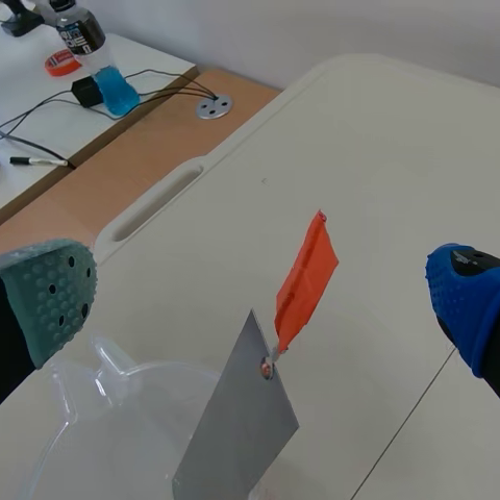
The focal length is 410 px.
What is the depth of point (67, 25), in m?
0.68
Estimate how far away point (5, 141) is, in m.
0.84
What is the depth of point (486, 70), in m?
0.50
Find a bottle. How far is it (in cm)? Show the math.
Pixel: (78, 26)
Endpoints: (80, 62), (107, 45)
Apparent size = sqrt((107 - 80)^2 + (62 - 45)^2) = 32 px
Real size ≈ 5.8 cm
Distance = focal length * real size / apparent size = 410 * 5.8 / 32 = 74.3 cm
